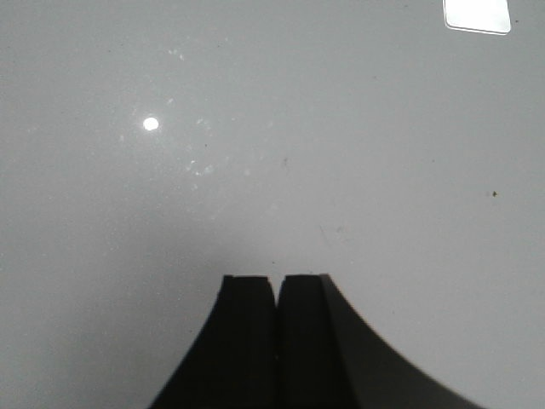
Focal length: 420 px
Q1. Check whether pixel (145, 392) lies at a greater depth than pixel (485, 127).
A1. nope

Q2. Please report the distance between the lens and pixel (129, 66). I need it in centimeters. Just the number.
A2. 32.2

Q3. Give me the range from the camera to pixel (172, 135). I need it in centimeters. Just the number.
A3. 30.2

